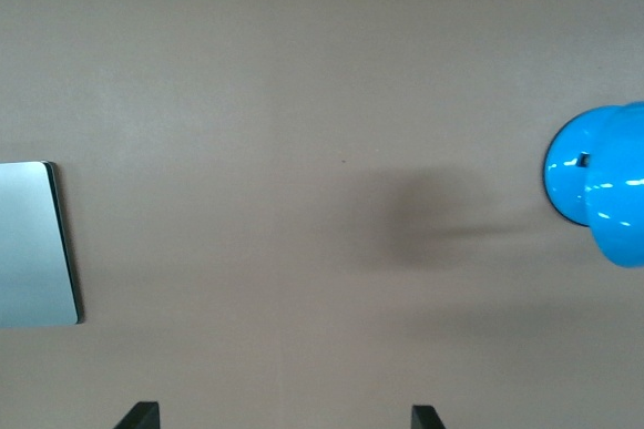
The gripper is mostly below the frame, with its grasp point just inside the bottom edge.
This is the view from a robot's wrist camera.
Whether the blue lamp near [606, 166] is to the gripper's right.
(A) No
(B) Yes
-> (B)
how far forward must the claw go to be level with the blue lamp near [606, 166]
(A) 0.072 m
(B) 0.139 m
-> (B)
